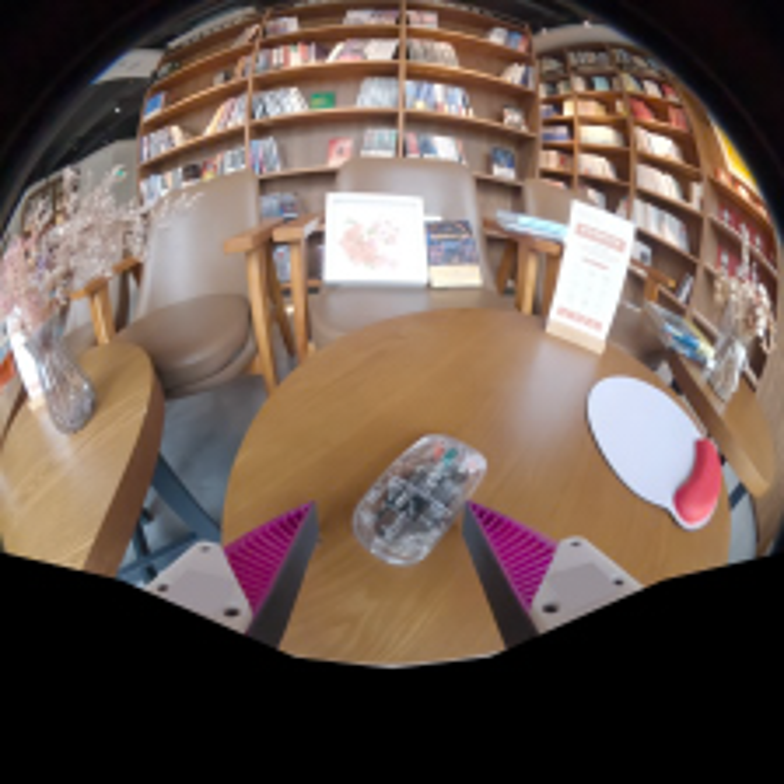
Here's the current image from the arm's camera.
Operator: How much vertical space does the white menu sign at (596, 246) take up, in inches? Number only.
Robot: 8
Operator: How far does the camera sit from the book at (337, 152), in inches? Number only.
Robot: 58
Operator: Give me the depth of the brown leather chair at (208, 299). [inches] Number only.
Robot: 31
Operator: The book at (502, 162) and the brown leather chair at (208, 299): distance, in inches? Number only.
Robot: 75
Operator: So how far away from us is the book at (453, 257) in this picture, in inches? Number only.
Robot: 33
